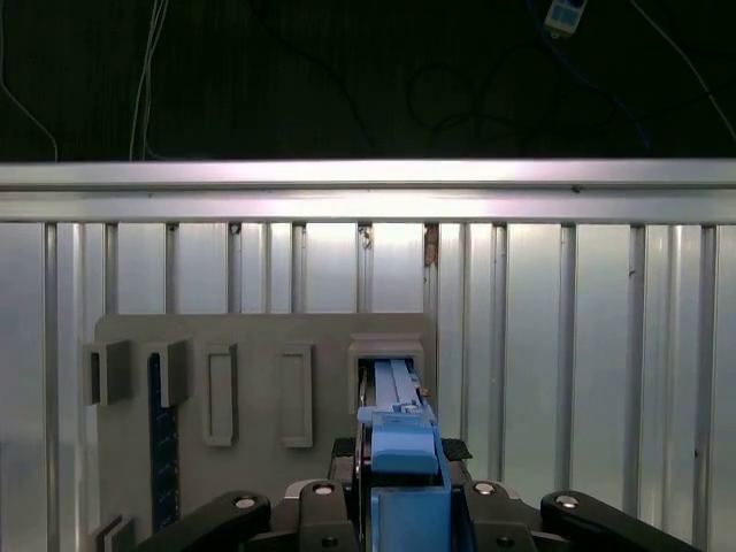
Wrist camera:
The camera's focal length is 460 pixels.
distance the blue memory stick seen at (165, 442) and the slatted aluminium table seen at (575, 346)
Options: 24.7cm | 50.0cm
24.7cm
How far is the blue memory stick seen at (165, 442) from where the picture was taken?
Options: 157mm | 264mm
264mm
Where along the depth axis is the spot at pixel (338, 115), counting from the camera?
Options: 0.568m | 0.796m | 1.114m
1.114m
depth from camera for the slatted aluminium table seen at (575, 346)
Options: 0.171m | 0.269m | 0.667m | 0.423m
0.269m
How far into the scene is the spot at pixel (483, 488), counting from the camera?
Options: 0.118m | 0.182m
0.118m
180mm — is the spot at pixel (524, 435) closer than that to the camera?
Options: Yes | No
No
